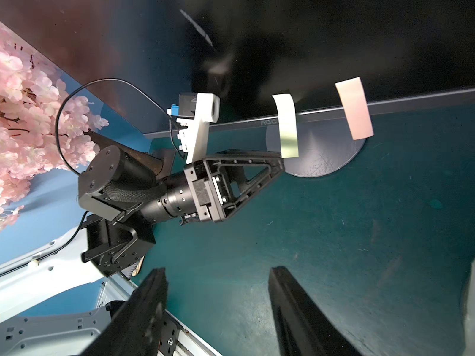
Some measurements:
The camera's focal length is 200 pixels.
Q: the pale yellow-green sticky note at <283, 99> less than 20 in from the end effector fingertips
(yes/no)
A: Yes
Q: i need the depth for the pale pink sticky note at <351, 89>
A: 7.5 in
Q: I need to point straight at the pale pink sticky note at <351, 89>. How much left/right, how much up/down?
A: 5.1 in to the right / 2.6 in up
